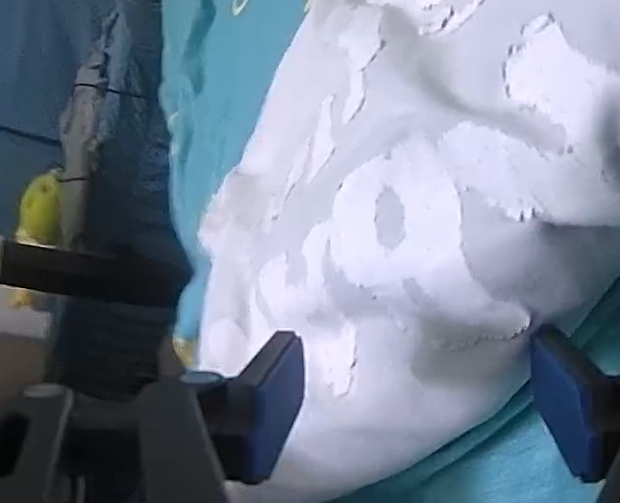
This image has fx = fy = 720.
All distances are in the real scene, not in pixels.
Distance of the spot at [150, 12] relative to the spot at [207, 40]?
74 cm
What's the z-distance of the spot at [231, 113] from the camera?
52 cm
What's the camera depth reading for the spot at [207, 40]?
63 cm
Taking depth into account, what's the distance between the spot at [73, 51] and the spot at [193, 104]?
93 cm
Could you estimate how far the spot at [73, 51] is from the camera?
141 cm
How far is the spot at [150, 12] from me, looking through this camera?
130 cm
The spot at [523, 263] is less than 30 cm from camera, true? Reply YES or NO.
YES
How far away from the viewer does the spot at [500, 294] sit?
15 cm
